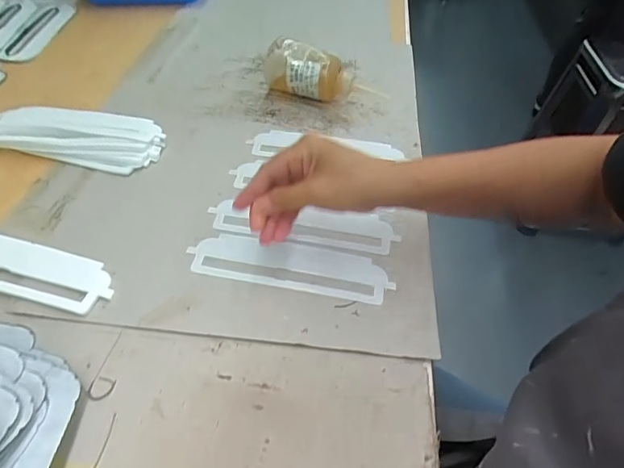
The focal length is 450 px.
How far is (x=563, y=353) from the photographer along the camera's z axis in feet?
1.008

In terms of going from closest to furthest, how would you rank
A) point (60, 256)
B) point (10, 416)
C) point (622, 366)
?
point (622, 366) < point (10, 416) < point (60, 256)

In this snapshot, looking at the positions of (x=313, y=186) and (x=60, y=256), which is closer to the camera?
(x=313, y=186)

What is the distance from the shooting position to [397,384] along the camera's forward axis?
354 mm

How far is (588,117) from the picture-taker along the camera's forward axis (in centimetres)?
111.0

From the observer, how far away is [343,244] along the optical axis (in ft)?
1.446

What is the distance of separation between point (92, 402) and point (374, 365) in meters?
0.215

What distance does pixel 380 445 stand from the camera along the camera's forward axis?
0.323 metres

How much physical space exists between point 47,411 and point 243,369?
135 millimetres

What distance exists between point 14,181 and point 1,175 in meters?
0.019

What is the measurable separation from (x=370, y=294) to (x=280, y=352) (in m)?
0.095

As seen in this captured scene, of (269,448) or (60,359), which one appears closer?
(269,448)

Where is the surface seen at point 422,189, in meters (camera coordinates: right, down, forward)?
(0.092, -0.038, 0.381)

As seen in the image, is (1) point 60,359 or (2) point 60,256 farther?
(2) point 60,256

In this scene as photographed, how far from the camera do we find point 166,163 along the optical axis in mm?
519

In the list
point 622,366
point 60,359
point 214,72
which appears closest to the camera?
point 622,366

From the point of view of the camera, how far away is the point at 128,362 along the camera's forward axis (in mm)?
354

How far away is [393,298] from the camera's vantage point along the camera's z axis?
1.330ft

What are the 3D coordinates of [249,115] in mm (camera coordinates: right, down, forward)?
(-79, -149, 572)

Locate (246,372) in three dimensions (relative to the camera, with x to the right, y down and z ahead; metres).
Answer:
(-0.052, 0.109, 0.357)

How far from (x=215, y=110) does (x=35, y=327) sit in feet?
1.101

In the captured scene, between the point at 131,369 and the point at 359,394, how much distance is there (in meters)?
0.178

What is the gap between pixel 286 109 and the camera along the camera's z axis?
585mm
